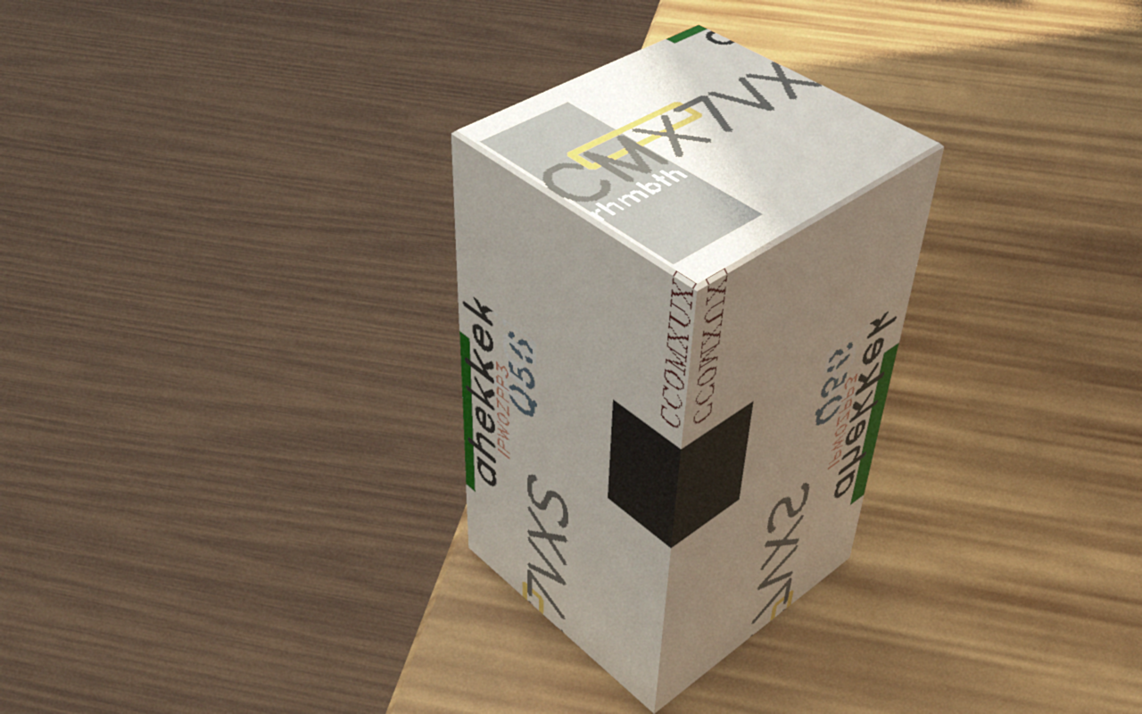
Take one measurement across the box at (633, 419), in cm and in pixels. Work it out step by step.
Real span: about 14.6 cm
Endpoints: (581, 648), (722, 35)
Apparent span = sqrt((722 - 581)^2 + (648 - 35)^2) = 629 px
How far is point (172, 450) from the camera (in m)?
1.43
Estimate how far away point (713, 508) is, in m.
0.28
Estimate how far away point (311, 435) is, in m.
1.46
